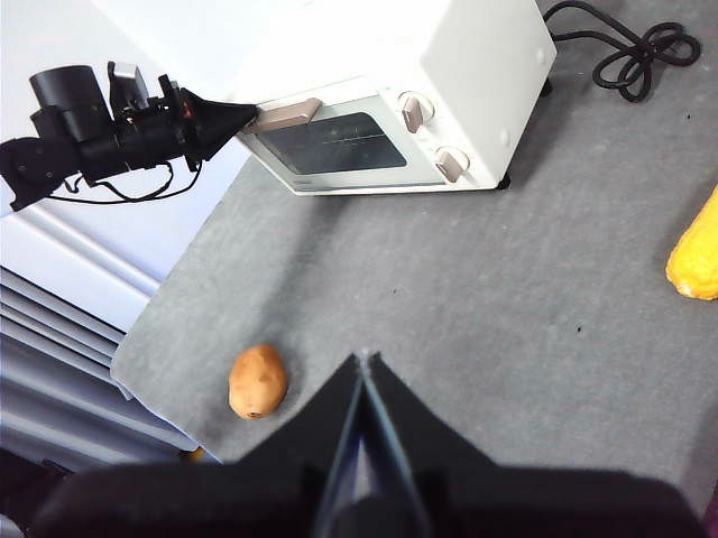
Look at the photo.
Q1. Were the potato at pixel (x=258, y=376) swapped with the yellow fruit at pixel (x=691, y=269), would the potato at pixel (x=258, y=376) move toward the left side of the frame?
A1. no

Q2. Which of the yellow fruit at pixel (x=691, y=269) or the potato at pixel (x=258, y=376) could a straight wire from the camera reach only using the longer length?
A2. the potato

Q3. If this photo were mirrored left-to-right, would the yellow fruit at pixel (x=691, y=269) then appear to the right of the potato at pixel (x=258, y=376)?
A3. no

